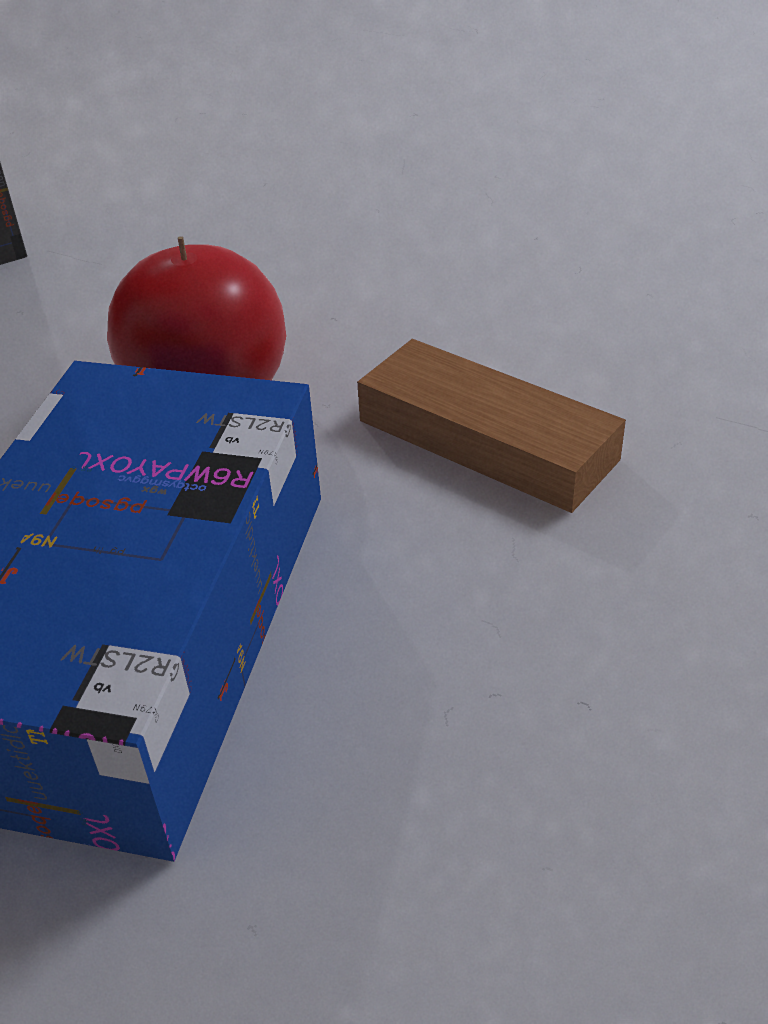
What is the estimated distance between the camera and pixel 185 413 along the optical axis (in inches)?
16.57

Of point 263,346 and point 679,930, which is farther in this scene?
point 263,346

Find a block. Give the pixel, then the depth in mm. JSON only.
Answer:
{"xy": [492, 423], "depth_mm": 472}

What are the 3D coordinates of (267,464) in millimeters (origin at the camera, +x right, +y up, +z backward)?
(-42, 17, -396)

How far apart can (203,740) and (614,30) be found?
727 millimetres

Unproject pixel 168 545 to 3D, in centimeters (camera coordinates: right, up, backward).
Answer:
(-7.1, -1.1, -36.7)

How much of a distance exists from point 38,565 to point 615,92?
59.4cm

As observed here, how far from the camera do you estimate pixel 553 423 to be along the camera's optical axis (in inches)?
18.49

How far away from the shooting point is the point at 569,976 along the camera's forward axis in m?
0.316

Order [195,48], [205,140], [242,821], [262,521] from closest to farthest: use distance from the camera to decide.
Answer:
1. [242,821]
2. [262,521]
3. [205,140]
4. [195,48]

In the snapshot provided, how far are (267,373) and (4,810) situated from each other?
22.5 centimetres

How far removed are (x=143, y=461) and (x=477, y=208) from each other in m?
0.341

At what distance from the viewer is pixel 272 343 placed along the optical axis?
0.491m

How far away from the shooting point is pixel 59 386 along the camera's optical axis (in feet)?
1.436

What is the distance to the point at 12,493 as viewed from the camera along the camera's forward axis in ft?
1.280

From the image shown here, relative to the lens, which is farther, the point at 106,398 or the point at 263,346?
the point at 263,346

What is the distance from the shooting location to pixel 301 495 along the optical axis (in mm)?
442

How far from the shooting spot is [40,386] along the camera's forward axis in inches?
21.45
